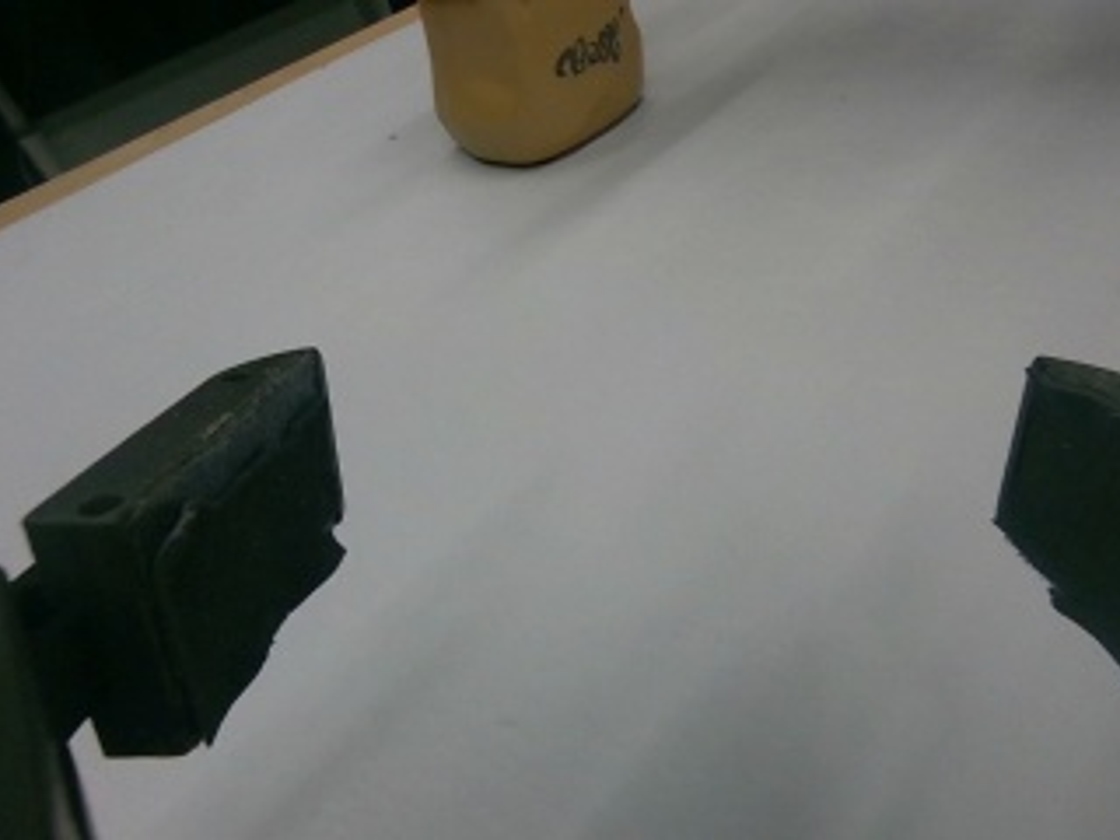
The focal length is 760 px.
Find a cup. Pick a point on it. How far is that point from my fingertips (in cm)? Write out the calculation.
Where the fingertips would meet: pixel (684, 433), depth ≈ 11.2 cm
Cup: pixel (537, 82), depth ≈ 26.7 cm
Forward = object depth − fingertip depth = 26.7 − 11.2 = 15.5 cm
Right of the fingertips ≈ -3.8 cm
Down from the fingertips ≈ -12.1 cm
Distance = √(forward² + right² + down²) = √(15.5² + (-3.8)² + (-12.1)²) = 20.0 cm
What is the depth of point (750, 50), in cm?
33.6
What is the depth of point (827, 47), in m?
0.324
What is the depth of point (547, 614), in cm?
15.4
